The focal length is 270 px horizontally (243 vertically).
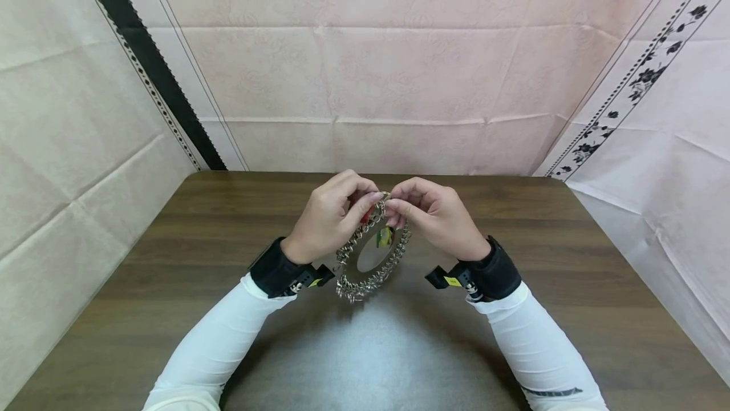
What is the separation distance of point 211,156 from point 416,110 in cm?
52.8

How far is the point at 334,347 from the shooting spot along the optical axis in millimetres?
423

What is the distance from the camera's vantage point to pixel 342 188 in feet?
0.970

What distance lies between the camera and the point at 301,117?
0.600 m

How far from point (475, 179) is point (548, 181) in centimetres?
18.9

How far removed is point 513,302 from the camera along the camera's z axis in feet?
1.011

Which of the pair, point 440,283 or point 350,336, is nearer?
point 440,283

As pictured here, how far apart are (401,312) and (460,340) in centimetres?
10.1

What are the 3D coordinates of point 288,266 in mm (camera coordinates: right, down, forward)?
(-88, 75, 304)

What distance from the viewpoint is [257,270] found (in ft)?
1.019

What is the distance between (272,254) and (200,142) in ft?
1.691

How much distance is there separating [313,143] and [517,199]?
20.56 inches

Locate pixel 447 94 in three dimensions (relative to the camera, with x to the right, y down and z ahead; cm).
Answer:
(16.1, -24.7, 54.3)

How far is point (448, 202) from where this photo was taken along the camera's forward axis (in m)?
0.299

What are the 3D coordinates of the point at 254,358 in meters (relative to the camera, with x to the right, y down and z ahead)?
(-0.172, 0.259, 0.414)

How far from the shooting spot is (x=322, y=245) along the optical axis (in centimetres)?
30.7

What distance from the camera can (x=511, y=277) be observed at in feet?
0.992

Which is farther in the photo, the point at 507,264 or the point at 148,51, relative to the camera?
the point at 148,51

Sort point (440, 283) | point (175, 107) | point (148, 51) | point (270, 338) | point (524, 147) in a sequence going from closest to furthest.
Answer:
point (440, 283)
point (270, 338)
point (148, 51)
point (175, 107)
point (524, 147)

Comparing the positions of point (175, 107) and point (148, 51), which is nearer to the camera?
point (148, 51)

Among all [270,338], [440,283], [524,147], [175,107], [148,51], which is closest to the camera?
[440,283]

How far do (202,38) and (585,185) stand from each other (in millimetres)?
924

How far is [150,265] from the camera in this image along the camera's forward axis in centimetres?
52.8
